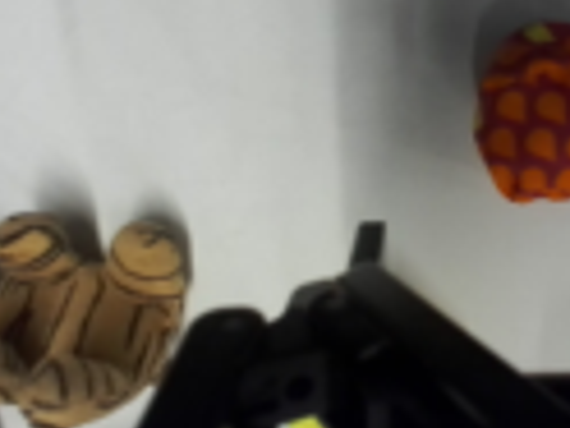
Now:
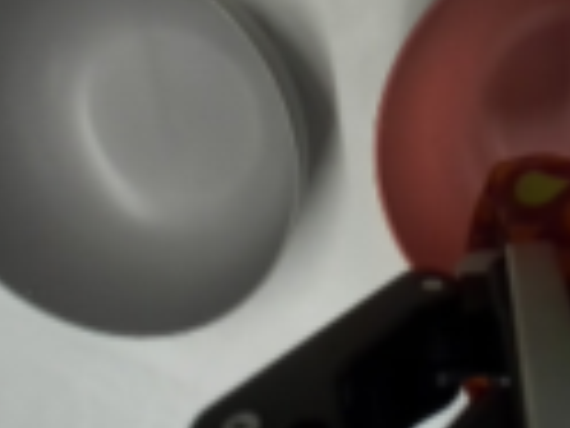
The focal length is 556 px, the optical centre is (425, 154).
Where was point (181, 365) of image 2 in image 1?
out of view
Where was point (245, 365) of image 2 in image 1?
out of view
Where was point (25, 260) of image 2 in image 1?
out of view
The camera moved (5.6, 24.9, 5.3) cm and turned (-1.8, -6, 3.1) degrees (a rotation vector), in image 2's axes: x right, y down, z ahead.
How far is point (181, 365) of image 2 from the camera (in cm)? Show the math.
Same point in image 1: out of view, so can't triangulate
Depth ≈ 33.3 cm
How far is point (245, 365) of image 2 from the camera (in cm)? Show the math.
Same point in image 1: out of view, so can't triangulate
Depth ≈ 32.7 cm
